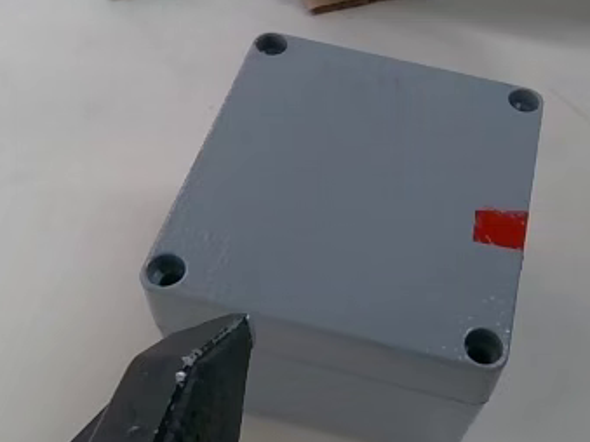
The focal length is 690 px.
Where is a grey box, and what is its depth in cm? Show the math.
Pixel: (354, 204)
Edge pixels: (178, 198), (518, 282)
Span in the image = sqrt((518 - 178)^2 + (282 - 198)^2) = 350 px
Actual span ≈ 7.1 cm
Depth = focal length * actual span / span in the image = 690 * 7.1 / 350 = 14.0 cm
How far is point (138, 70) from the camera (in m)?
0.24
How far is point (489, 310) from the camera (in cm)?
13.3
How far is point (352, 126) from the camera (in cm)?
15.4
